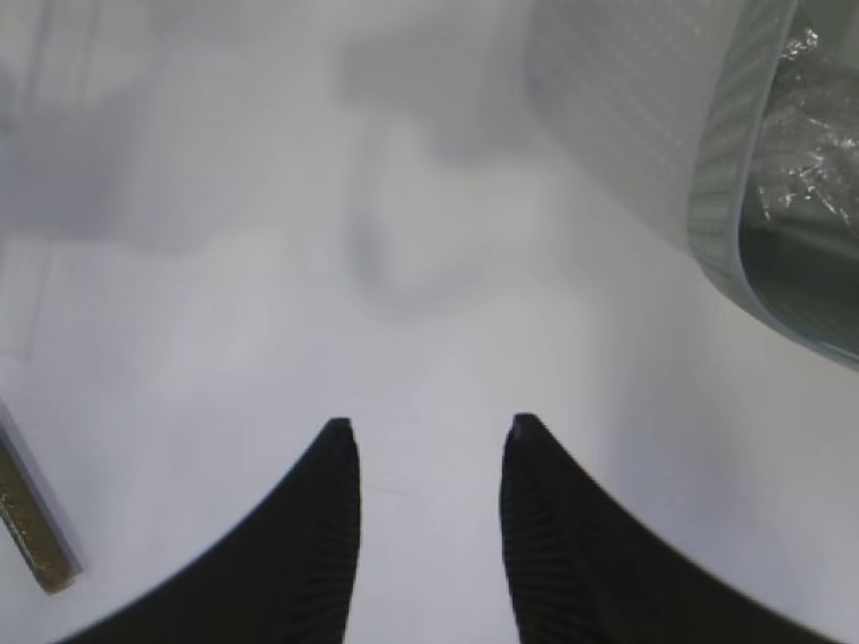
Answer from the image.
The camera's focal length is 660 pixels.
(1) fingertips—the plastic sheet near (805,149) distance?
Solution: ~20.1 cm
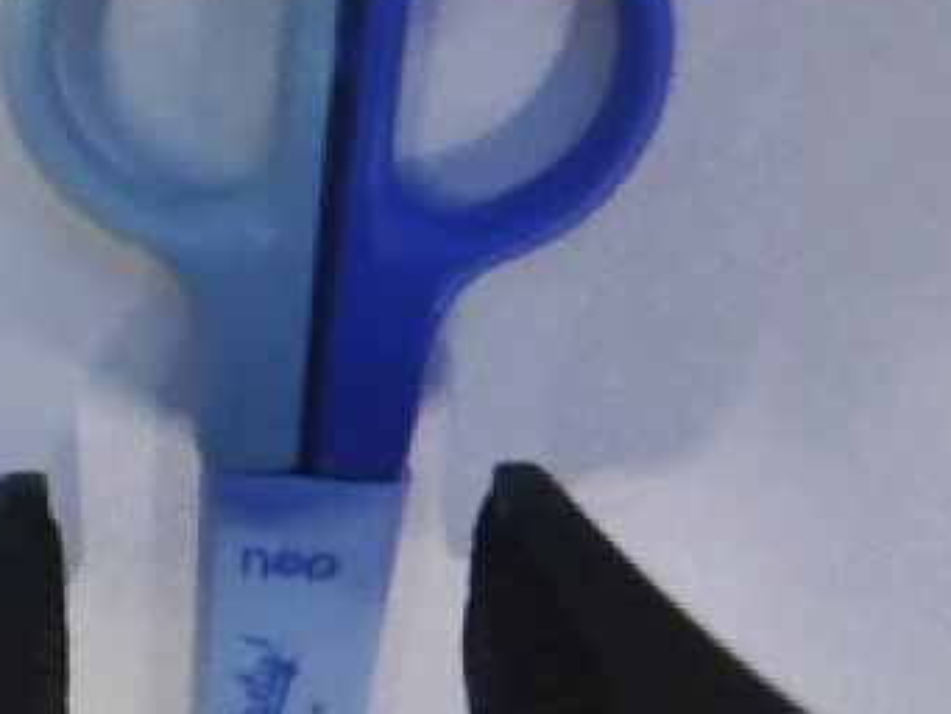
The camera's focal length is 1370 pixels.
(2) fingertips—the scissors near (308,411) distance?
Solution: ~1.1 cm
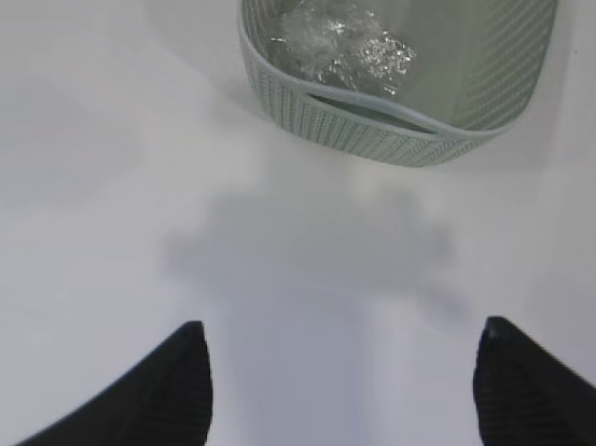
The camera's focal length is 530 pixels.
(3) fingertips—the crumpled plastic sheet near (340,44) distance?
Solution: ~23.4 cm
